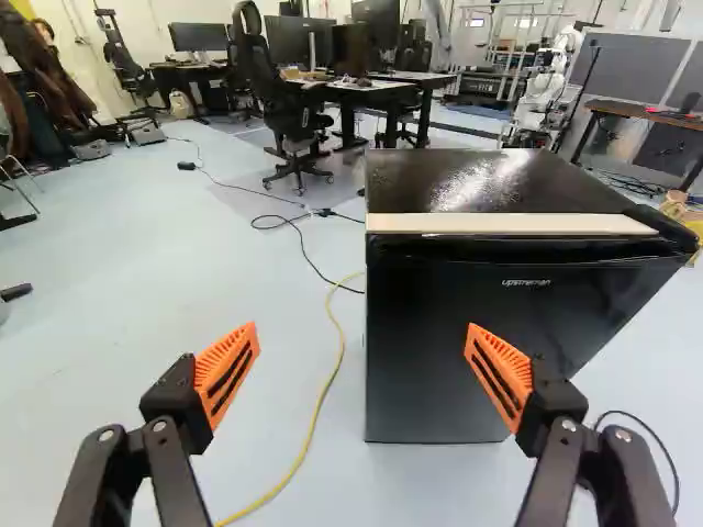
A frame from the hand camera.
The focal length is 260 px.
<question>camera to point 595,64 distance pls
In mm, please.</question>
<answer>2276 mm</answer>
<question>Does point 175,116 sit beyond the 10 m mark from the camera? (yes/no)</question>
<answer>no</answer>
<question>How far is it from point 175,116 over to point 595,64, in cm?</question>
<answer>618.8 cm</answer>
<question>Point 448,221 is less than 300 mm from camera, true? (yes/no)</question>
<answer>no</answer>
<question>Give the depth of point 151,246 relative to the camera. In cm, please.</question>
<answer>169.6 cm</answer>
